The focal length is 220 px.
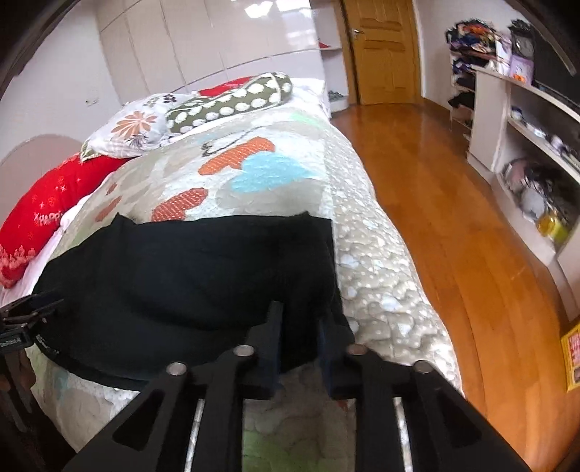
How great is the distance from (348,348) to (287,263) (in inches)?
2.99

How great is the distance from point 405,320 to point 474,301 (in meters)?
0.699

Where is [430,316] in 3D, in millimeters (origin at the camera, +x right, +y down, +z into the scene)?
(105, 51, 147)

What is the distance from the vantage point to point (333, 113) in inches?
81.72

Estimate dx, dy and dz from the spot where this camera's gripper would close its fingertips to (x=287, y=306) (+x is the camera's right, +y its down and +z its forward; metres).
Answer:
(-0.006, -0.005, -0.008)

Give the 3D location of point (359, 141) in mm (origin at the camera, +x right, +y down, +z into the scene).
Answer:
(476, -818, 1486)

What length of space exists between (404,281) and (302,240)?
0.322 ft

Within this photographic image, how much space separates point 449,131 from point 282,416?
2226 mm

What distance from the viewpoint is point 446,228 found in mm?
803

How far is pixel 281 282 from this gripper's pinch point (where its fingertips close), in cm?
2.1

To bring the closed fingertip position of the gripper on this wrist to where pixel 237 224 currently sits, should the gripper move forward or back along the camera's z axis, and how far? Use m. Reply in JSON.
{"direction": "forward", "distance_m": 0.056}

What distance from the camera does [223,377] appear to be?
0.061 metres

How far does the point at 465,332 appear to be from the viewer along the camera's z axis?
0.520 meters

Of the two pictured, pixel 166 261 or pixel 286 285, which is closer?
pixel 286 285

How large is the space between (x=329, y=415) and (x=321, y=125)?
499 mm

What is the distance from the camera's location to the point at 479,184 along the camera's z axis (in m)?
0.932

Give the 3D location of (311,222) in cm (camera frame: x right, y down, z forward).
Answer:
(1.2, -2.0, 15.9)

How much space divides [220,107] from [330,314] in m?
0.673

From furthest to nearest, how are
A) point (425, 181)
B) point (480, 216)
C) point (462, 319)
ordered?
point (425, 181) → point (480, 216) → point (462, 319)

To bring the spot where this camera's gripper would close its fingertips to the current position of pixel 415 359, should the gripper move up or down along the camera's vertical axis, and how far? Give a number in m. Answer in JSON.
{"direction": "down", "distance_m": 0.034}

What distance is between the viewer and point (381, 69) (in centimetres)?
181.0

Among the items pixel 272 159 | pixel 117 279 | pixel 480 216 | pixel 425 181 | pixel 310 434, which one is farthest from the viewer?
pixel 425 181

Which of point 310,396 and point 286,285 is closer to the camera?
point 310,396

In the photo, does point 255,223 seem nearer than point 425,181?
Yes

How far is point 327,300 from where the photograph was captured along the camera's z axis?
12.1 centimetres

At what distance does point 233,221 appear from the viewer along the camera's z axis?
19.1 centimetres

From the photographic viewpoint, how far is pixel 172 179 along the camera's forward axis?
1.061 ft
